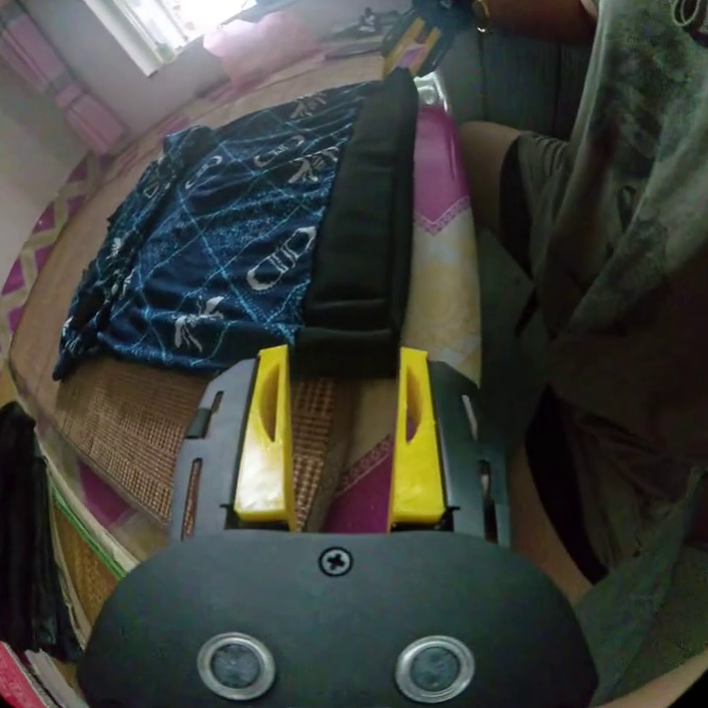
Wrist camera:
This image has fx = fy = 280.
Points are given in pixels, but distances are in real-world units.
The direct distance between the spot at (283, 196) and the spot at (218, 269) works out to 126 mm.
In the real scene, the spot at (177, 168) and the spot at (323, 450) are separated by 642 mm, point to point.
Straight-line distance, the spot at (212, 125) to the spot at (127, 307): 614 mm.
Along the camera's viewing axis, the spot at (177, 168) is 452 mm out.
Depth-wise, the spot at (212, 125) exceeds the spot at (230, 331) by 314 mm.
Out of the spot at (323, 450) and the spot at (283, 196), closest to the camera is the spot at (323, 450).
The spot at (127, 307) lies at roughly 351 mm from the camera.
Looking through the camera, the spot at (218, 269) is about 314 mm away.
